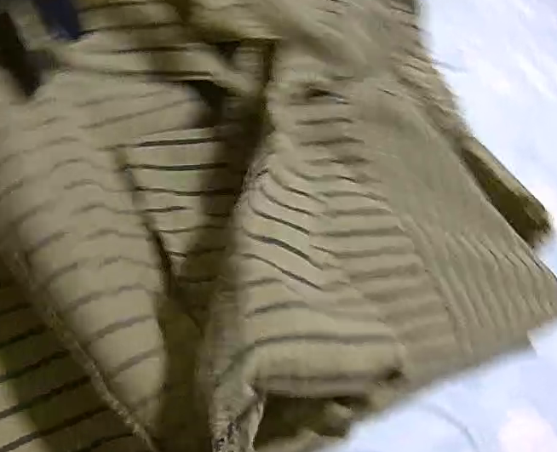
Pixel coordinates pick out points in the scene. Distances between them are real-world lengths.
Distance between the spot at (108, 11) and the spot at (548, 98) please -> 62.4cm
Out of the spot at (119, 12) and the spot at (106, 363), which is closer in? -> the spot at (106, 363)
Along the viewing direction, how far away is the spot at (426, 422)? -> 31.9cm
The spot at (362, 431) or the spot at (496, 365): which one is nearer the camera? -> the spot at (362, 431)
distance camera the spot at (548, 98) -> 74.6cm
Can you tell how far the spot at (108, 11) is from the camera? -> 28.5cm
